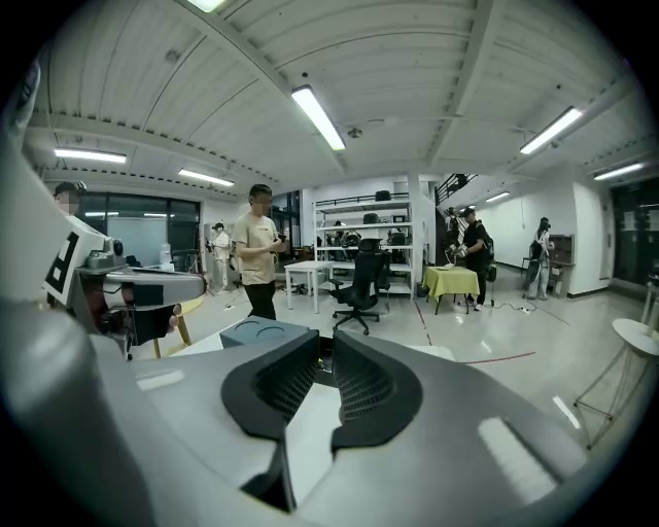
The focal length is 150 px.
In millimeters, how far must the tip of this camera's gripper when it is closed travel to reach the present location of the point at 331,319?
2294

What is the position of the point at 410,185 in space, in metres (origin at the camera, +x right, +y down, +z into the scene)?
(1.856, -1.623, 3.032)

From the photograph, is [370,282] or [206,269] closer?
[370,282]

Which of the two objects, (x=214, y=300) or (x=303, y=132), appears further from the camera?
(x=214, y=300)

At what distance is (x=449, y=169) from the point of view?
2.60 m

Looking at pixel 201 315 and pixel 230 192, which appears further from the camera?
pixel 230 192

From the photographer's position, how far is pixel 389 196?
2.81m

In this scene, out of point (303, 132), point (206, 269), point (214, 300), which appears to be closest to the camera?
point (303, 132)

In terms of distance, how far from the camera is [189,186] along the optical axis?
3527 millimetres

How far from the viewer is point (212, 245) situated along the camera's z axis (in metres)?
3.92

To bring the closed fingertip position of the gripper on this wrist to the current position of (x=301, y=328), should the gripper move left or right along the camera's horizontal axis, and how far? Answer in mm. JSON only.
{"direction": "left", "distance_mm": 72}

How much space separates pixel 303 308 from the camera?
267.2 centimetres

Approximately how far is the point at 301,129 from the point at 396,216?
2.32m

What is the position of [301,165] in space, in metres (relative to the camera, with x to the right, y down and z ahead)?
(-0.593, -2.184, 3.290)

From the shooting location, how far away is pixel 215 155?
91.83 inches

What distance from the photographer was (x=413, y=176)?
296.1 centimetres

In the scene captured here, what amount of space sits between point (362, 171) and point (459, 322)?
141.33 inches

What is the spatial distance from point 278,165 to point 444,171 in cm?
371.9

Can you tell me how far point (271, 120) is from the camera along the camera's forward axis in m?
1.75

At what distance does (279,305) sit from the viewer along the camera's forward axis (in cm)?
284.0

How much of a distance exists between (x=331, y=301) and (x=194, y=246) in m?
4.70

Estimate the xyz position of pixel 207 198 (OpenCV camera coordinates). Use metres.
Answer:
(-3.959, -2.019, 4.245)

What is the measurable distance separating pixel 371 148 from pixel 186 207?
5540 millimetres

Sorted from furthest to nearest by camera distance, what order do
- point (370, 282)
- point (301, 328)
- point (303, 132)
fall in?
point (303, 132)
point (370, 282)
point (301, 328)

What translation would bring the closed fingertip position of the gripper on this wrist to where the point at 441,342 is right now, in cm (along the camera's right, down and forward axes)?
(131.1, 89.9, 130.7)

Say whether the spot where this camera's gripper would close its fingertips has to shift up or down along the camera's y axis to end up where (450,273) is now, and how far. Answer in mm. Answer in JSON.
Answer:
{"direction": "down", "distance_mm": 157}

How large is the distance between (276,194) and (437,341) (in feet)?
16.71
